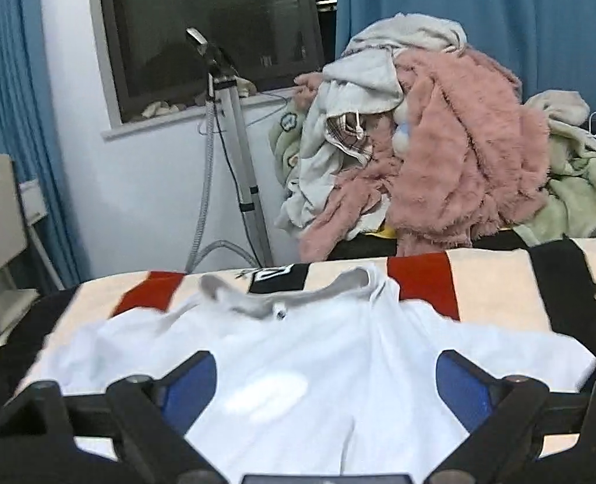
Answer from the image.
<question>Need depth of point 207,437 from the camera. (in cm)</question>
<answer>36.5 cm.</answer>
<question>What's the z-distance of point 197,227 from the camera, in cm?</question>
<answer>166.5 cm.</answer>
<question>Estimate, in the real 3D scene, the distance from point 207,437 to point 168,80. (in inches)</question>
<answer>65.0 in.</answer>
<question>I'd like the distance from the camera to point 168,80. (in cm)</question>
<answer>169.4 cm.</answer>
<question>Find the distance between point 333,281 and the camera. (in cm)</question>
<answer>55.0 cm.</answer>
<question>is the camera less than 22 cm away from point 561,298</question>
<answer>No.</answer>
